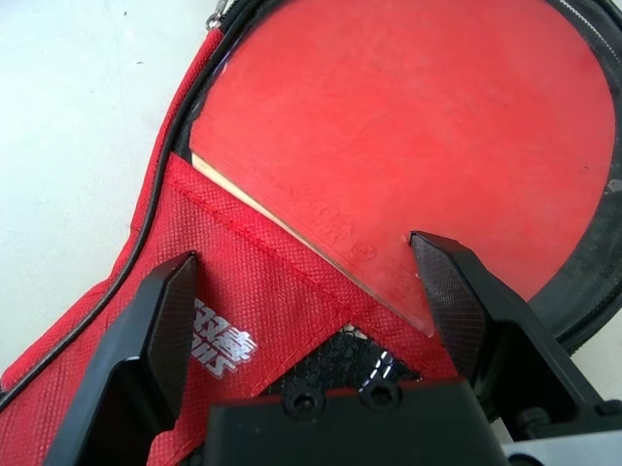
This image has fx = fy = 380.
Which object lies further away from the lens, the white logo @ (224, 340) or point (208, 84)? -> Point (208, 84) is the farther one.
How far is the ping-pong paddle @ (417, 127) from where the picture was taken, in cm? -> Around 16.5 cm.
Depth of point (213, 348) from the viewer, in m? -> I'd say 0.141 m.
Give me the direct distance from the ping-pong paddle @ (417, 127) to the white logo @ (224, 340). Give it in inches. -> It comes to 4.7 in.
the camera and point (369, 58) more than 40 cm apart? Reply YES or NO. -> NO.
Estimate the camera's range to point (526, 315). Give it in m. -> It's about 0.084 m away.
